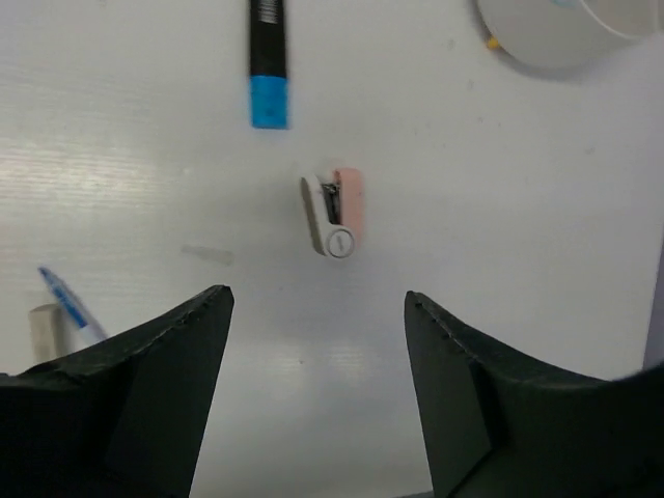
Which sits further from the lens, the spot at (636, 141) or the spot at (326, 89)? The spot at (636, 141).
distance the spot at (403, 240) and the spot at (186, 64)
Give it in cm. 20.6 cm.
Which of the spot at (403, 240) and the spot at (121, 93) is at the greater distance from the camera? The spot at (403, 240).
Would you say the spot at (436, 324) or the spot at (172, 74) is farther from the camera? The spot at (172, 74).
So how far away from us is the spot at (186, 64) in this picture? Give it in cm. 26.9 cm.
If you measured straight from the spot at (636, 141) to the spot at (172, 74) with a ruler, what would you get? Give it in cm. 44.6 cm.
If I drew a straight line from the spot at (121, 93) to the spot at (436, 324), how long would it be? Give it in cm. 25.2 cm.
